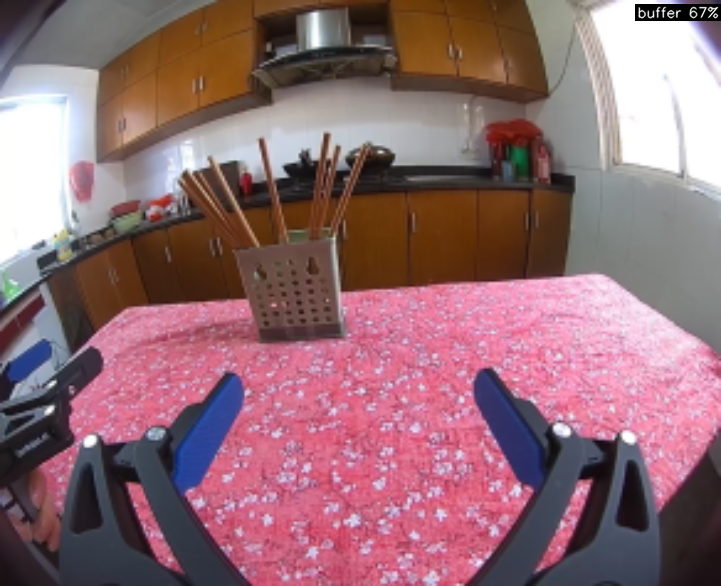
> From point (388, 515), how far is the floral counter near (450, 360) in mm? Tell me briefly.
Best guess: 200mm.
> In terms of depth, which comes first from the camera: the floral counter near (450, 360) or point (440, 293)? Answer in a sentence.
The floral counter near (450, 360) is in front.
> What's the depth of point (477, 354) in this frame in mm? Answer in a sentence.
It's roughly 320mm from the lens.
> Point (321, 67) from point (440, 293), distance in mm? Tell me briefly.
~1680mm
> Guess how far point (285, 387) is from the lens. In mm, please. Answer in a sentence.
I'd estimate 291mm.
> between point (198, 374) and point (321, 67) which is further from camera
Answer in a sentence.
Point (321, 67) sits farther back.
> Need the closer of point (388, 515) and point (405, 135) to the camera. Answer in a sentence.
That's point (388, 515).
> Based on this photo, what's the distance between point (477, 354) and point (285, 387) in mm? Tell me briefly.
Approximately 233mm.
